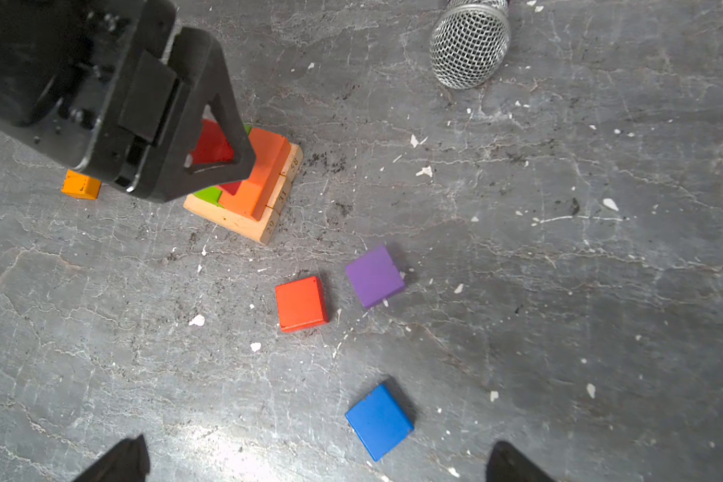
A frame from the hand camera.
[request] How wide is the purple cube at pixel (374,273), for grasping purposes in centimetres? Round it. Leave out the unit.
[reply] 3
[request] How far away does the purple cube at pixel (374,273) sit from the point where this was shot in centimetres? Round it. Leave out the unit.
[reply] 23
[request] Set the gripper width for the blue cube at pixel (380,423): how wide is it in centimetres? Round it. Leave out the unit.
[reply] 3
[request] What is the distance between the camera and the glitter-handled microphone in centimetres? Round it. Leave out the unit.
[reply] 21
